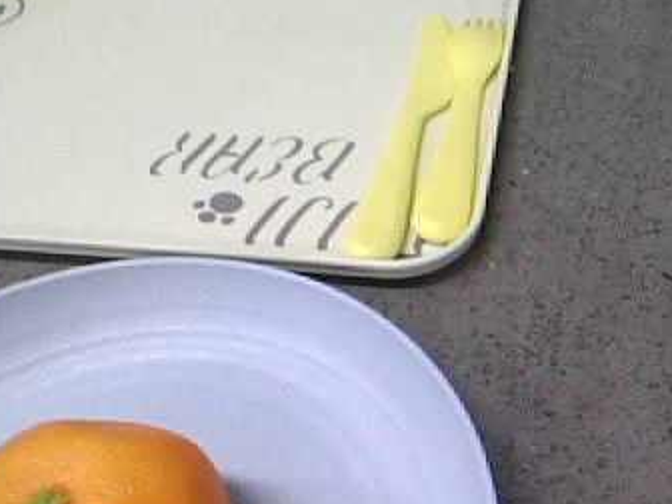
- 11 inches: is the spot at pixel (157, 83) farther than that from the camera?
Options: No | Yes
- Yes
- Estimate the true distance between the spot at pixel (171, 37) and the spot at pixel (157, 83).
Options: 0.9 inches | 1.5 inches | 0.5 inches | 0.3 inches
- 1.5 inches
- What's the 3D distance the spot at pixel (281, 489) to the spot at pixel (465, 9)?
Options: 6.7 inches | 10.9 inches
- 10.9 inches
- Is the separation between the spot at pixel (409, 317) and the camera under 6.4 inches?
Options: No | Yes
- No
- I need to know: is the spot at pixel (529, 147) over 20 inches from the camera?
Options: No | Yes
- No
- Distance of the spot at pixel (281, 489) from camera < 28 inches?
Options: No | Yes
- Yes
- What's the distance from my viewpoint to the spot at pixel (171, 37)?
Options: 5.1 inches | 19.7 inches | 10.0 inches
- 19.7 inches
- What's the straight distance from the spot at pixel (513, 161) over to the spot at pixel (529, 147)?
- 0.4 inches
